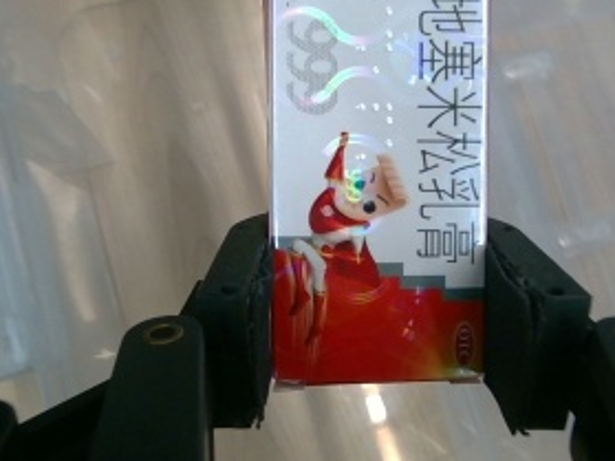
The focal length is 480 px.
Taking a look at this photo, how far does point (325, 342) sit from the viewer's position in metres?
0.090

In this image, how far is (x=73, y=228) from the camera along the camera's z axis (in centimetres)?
26.4

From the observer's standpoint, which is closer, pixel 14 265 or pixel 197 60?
pixel 14 265

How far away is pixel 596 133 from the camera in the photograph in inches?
12.46

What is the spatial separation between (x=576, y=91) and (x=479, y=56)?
285mm

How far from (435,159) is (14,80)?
0.881 ft

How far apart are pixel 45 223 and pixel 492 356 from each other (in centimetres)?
24.9

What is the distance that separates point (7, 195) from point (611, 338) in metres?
0.283

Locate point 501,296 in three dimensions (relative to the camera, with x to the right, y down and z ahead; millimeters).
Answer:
(34, 12, 82)

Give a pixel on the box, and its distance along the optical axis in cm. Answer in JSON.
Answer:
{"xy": [378, 177], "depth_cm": 8.9}

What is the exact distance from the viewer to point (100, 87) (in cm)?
27.5

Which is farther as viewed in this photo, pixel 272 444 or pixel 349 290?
pixel 272 444

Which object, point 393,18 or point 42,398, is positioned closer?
point 393,18

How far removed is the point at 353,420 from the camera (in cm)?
27.0

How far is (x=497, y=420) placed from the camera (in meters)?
0.282

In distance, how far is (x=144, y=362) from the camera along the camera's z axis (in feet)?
0.211

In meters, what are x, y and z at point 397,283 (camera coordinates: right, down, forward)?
(0.017, 0.010, 0.090)

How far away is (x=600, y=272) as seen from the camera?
30.4 centimetres
